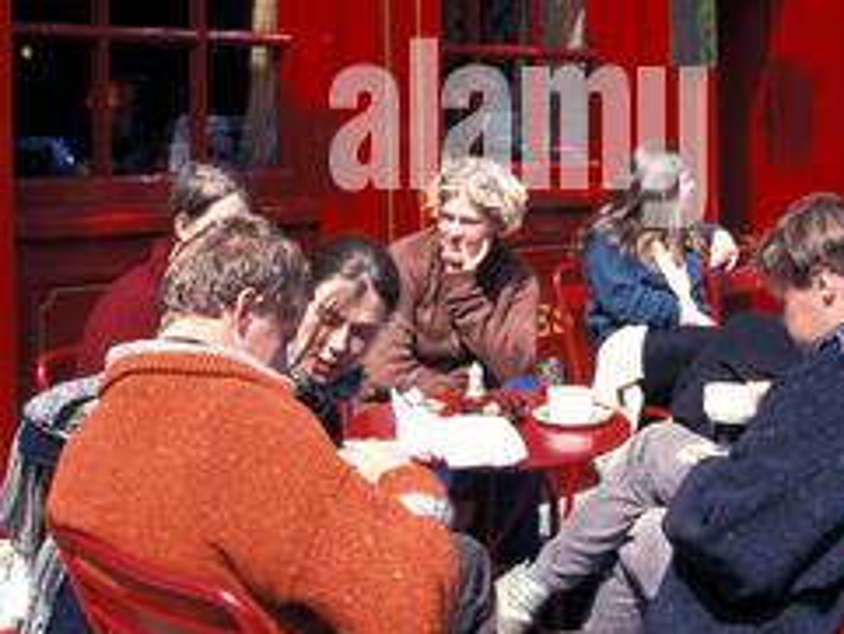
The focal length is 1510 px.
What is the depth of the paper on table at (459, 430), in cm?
318.6
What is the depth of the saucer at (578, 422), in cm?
354.9
